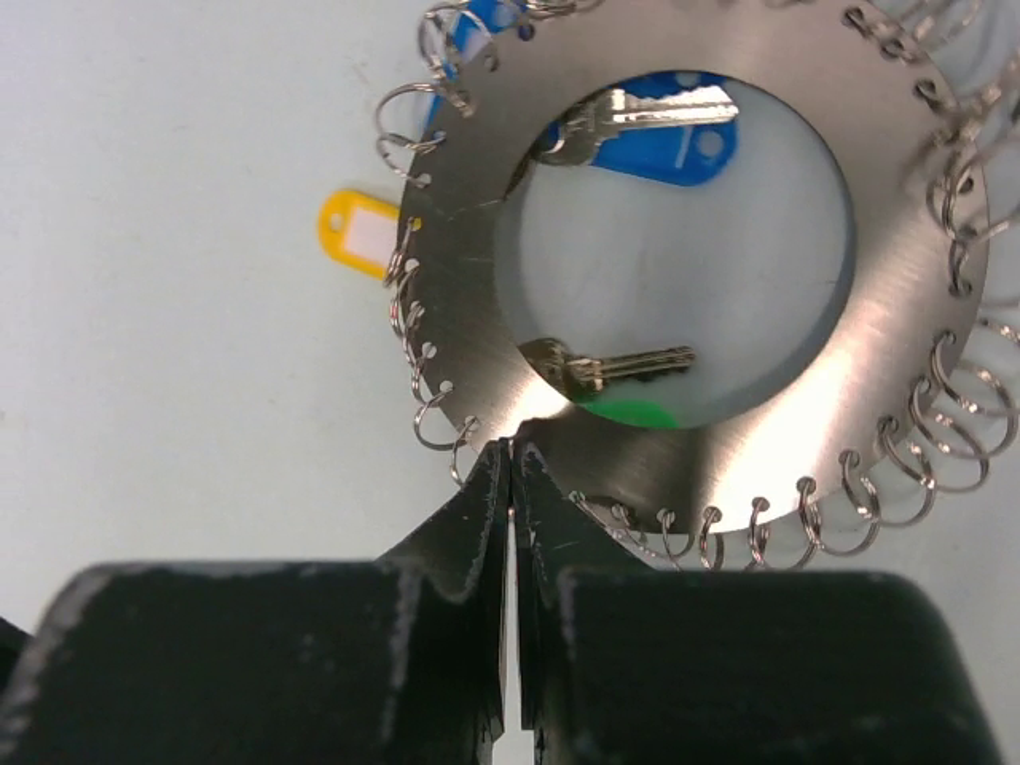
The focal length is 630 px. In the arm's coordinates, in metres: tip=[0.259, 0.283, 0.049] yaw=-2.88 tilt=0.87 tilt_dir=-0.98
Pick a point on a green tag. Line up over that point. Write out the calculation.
Green tag: at (630, 411)
Where the gripper would land: (545, 441)
Offset right in the picture ≈ 0.021 m
Offset up in the picture ≈ 0.007 m
Picture right, in the arm's axes = (cos(yaw), sin(yaw)) = (cos(-2.88), sin(-2.88)) = (-0.966, -0.259)
Picture up, in the arm's axes = (-sin(yaw), cos(yaw)) = (0.259, -0.966)
Move = offset right × picture right + offset up × picture up = 0.021 × (-0.966, -0.259) + 0.007 × (0.259, -0.966) = (-0.018, -0.012) m
New position = tip + move = (0.259, 0.283) + (-0.018, -0.012) = (0.241, 0.271) m
Length of the move = √((-0.018)² + (-0.012)²) = 0.022 m
Lined up before the move (within 0.02 m)? 0.022 ≥ 0.02, so no
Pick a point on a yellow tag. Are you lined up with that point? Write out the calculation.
Yellow tag: at (364, 233)
Where the gripper would land: (545, 441)
Offset right in the picture ≈ -0.063 m
Offset up in the picture ≈ 0.061 m
Picture right, in the arm's axes = (cos(yaw), sin(yaw)) = (cos(-2.88), sin(-2.88)) = (-0.966, -0.259)
Picture up, in the arm's axes = (-sin(yaw), cos(yaw)) = (0.259, -0.966)
Move = offset right × picture right + offset up × picture up = -0.063 × (-0.966, -0.259) + 0.061 × (0.259, -0.966) = (0.077, -0.043) m
New position = tip + move = (0.259, 0.283) + (0.077, -0.043) = (0.336, 0.240) m
Length of the move = √(0.077² + (-0.043)²) = 0.088 m
Lined up (within 0.02 m)? 0.088 ≥ 0.02, so no
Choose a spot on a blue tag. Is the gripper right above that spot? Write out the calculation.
Blue tag: at (654, 136)
Where the gripper would land: (545, 441)
Offset right in the picture ≈ 0.028 m
Offset up in the picture ≈ 0.081 m
Picture right, in the arm's axes = (cos(yaw), sin(yaw)) = (cos(-2.88), sin(-2.88)) = (-0.966, -0.259)
Picture up, in the arm's axes = (-sin(yaw), cos(yaw)) = (0.259, -0.966)
Move = offset right × picture right + offset up × picture up = 0.028 × (-0.966, -0.259) + 0.081 × (0.259, -0.966) = (-0.006, -0.085) m
New position = tip + move = (0.259, 0.283) + (-0.006, -0.085) = (0.253, 0.198) m
Length of the move = √((-0.006)² + (-0.085)²) = 0.085 m
Lined up (within 0.02 m)? 0.085 ≥ 0.02, so no
